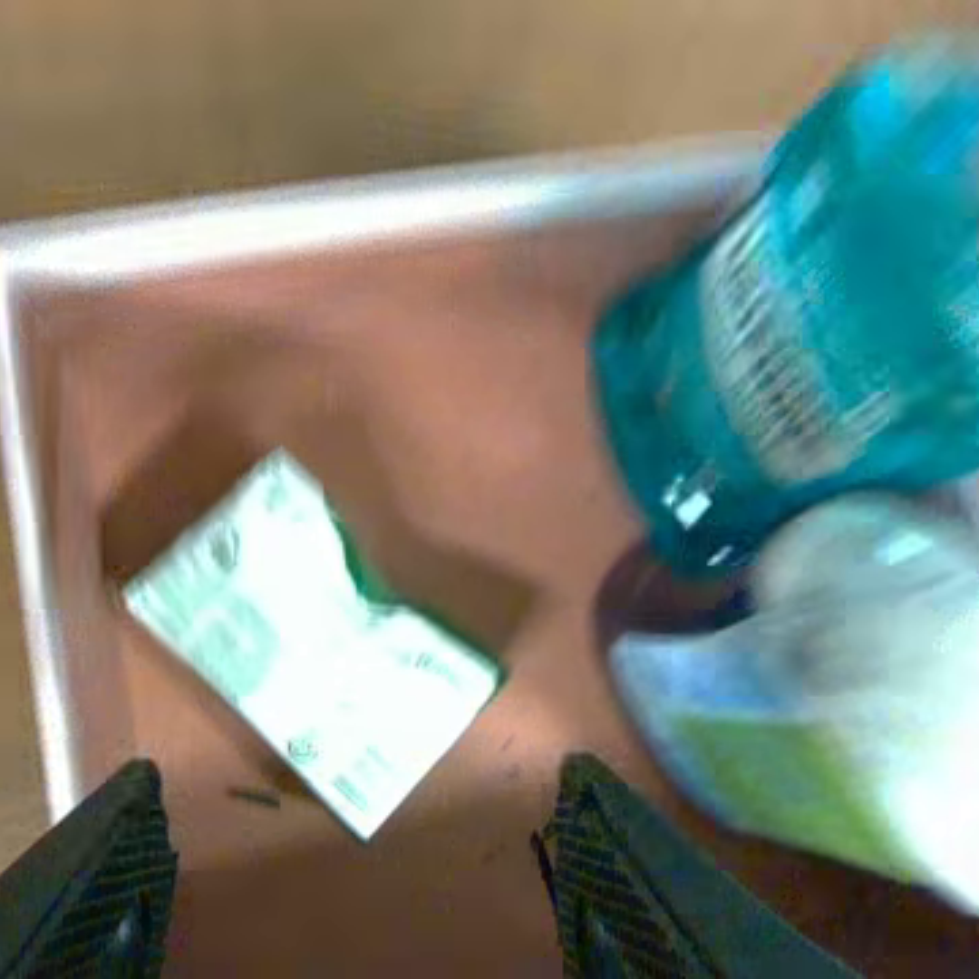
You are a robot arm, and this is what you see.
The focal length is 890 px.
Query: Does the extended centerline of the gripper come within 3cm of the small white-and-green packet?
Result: No
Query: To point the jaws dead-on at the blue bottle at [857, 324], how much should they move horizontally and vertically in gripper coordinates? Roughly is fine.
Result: 9cm right; 3cm up
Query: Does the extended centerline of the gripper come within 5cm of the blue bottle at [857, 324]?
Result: No
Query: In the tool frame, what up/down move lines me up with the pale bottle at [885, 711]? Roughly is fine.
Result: 3cm down
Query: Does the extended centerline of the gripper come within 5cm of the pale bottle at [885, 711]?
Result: No
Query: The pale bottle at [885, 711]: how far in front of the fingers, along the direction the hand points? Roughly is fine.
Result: 5cm
